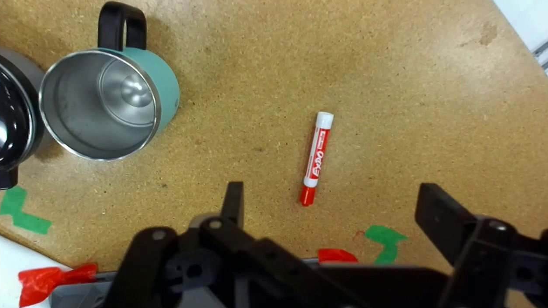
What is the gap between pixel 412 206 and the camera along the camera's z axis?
0.433m

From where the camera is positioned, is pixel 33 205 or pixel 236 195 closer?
pixel 236 195

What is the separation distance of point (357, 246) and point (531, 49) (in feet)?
1.059

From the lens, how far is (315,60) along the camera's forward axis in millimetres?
357

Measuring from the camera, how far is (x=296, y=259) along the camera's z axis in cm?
9.0

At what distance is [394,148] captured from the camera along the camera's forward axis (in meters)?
0.401

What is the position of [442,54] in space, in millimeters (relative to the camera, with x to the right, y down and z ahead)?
(193, -114, 368)

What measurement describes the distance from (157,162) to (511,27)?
17.22 inches

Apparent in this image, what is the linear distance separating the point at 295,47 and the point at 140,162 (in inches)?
8.81

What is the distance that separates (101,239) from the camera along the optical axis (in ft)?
1.342

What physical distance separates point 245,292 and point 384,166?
13.66 inches

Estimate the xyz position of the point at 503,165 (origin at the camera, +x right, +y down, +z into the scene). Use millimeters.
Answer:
(305, 16, 426)

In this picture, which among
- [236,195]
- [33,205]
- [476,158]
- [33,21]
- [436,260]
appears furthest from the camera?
[436,260]

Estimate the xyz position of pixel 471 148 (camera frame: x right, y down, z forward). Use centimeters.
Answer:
(25.4, -0.7, 41.2)

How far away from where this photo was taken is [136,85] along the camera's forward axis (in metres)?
0.343

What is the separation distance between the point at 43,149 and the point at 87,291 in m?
0.186

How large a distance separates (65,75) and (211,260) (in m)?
0.232

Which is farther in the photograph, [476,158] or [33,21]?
[476,158]

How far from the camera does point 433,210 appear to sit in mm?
144

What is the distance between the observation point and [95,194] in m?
0.388

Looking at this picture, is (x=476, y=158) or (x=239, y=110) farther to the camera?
(x=476, y=158)

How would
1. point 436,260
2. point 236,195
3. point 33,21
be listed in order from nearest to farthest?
point 236,195, point 33,21, point 436,260

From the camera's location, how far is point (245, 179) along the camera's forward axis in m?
0.398
